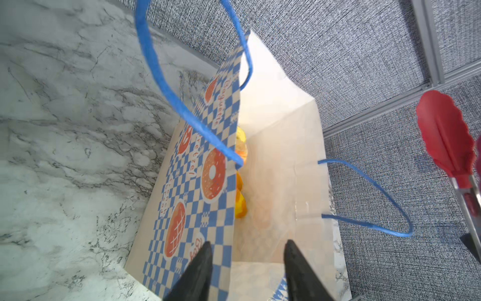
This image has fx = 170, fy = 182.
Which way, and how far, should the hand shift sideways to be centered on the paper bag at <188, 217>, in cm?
5.6 left
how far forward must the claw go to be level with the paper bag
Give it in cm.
5.8
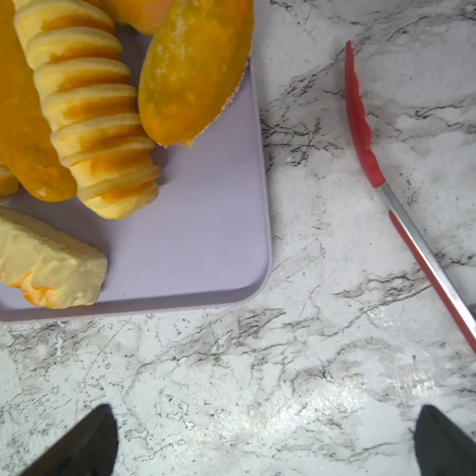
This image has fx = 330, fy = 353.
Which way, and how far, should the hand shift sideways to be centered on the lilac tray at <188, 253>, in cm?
6.7 left
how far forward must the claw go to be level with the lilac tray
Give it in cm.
17.0
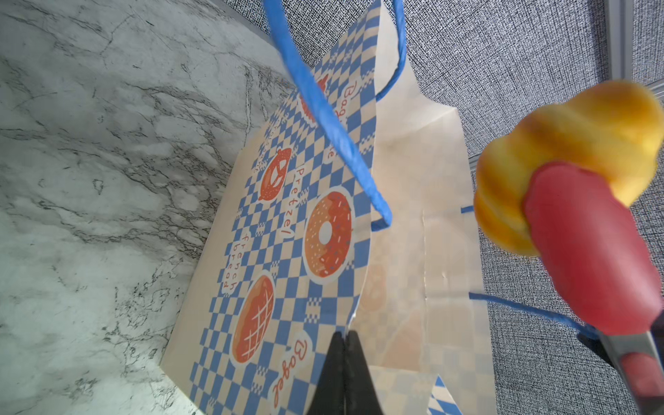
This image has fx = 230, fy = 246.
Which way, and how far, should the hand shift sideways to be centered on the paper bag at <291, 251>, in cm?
2.7 left
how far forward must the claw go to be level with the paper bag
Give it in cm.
4.7
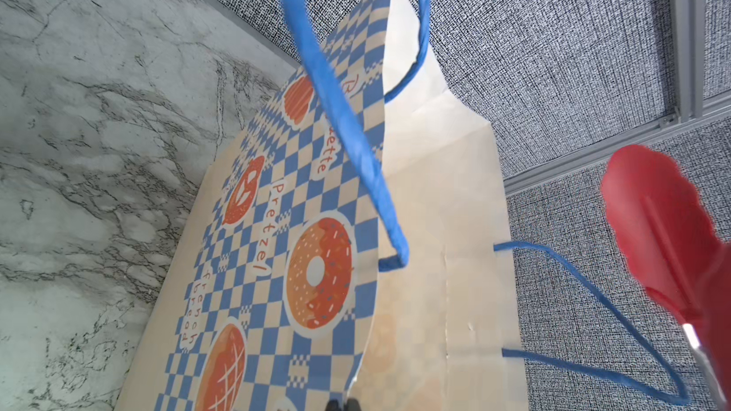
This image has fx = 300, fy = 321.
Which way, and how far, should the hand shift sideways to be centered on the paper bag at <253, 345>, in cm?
3.7 left
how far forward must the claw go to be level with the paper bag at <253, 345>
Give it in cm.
3.8
